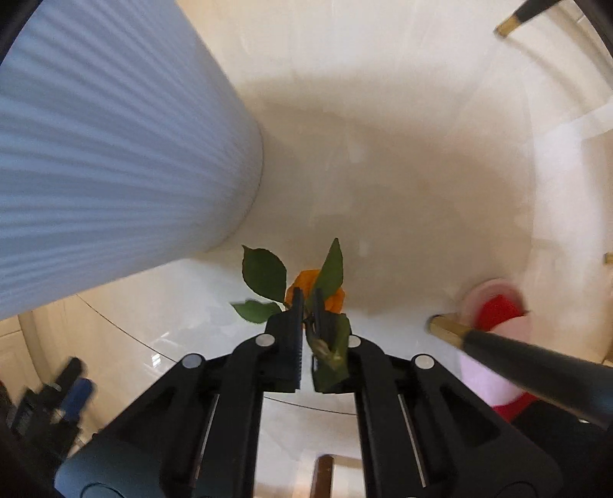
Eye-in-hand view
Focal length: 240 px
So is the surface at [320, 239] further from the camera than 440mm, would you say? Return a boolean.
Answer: False
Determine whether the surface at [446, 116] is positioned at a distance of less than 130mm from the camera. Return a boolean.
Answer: False
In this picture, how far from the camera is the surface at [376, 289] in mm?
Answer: 224mm or so.
